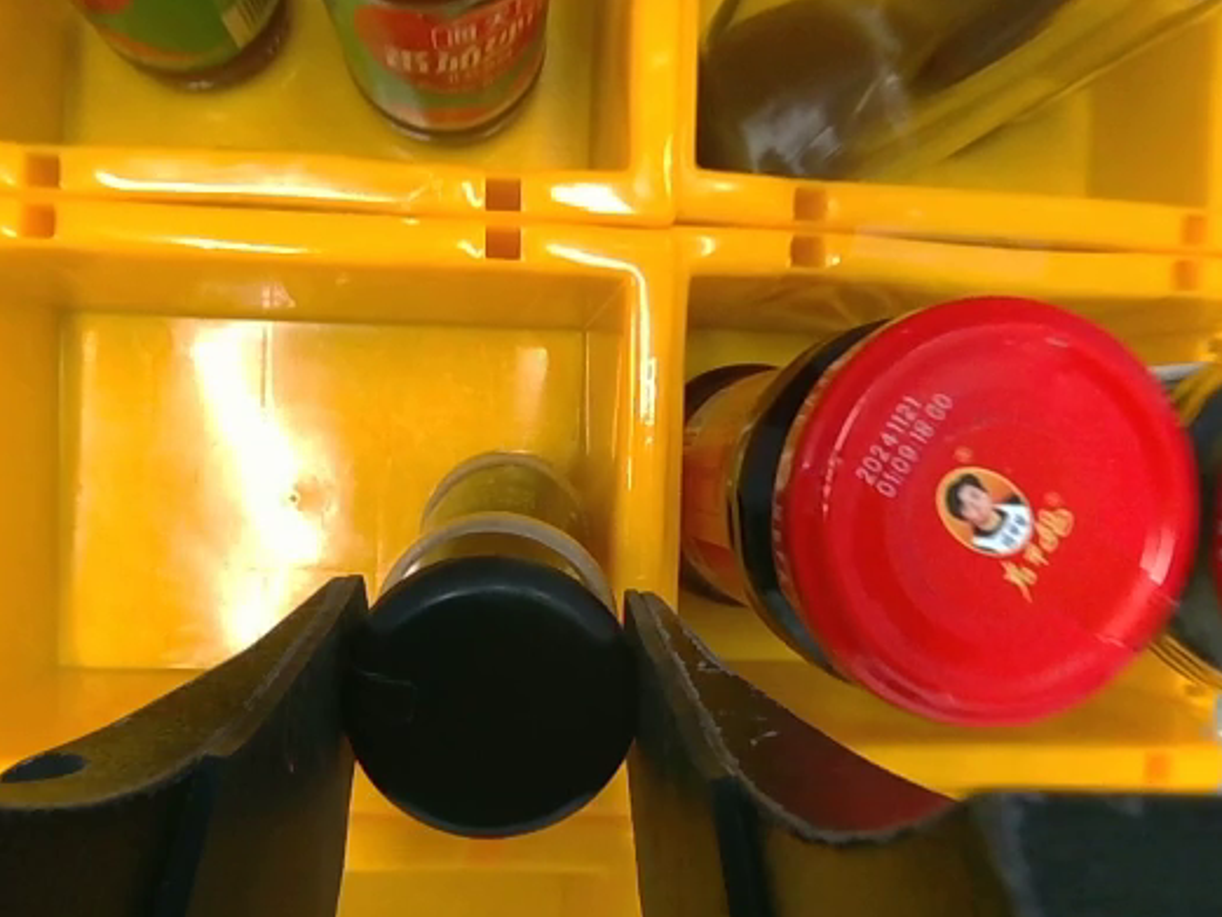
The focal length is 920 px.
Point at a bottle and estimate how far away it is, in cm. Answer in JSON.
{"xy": [439, 10], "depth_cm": 17.4}
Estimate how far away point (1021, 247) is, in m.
0.195
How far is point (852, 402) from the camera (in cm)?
13.3
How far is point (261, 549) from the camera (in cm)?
25.4
